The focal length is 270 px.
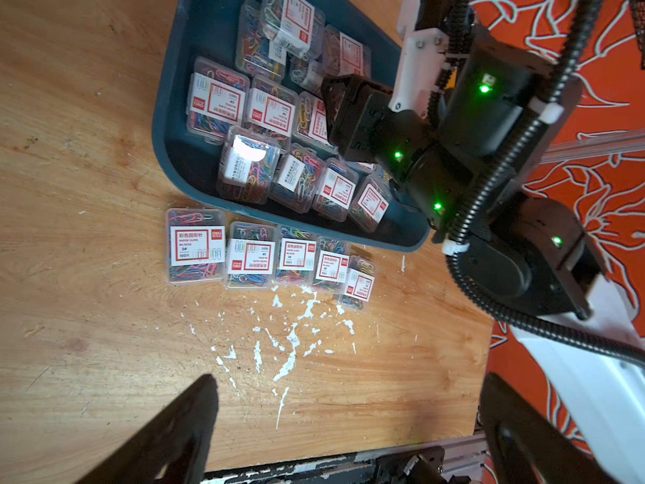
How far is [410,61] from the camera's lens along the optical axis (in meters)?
0.190

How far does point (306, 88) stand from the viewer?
0.343 m

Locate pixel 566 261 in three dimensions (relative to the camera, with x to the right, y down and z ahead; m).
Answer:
(0.147, 0.011, 0.150)

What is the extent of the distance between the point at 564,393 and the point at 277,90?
0.368m

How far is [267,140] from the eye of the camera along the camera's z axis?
0.995 feet

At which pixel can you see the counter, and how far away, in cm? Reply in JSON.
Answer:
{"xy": [82, 292], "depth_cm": 26.6}

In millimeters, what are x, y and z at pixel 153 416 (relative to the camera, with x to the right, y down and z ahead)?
(-170, 165, 299)

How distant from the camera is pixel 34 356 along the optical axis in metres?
0.253

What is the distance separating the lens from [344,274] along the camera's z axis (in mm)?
382

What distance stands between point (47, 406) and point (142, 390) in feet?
0.215

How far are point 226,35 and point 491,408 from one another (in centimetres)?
38.0

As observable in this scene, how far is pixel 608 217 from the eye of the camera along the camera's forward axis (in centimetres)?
60.2

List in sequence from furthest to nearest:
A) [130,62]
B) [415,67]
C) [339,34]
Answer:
[339,34], [130,62], [415,67]

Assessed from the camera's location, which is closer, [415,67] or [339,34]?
[415,67]

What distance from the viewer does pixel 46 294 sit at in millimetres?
255

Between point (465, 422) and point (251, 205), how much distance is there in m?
0.668

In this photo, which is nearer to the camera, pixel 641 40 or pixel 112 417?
pixel 112 417

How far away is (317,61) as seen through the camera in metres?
0.335
